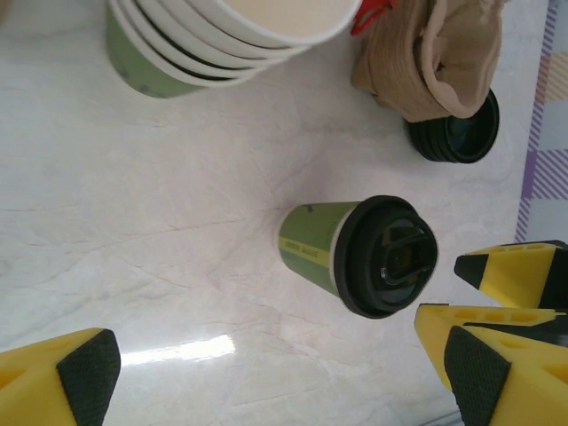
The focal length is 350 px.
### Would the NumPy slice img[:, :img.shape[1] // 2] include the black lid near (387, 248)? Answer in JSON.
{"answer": "no"}

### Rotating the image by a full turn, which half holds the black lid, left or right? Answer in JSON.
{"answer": "right"}

